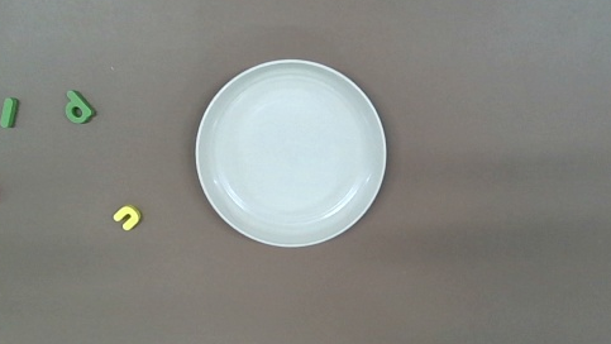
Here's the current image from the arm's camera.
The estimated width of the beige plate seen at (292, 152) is 19.9 cm.
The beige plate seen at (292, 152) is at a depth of 53.0 cm.
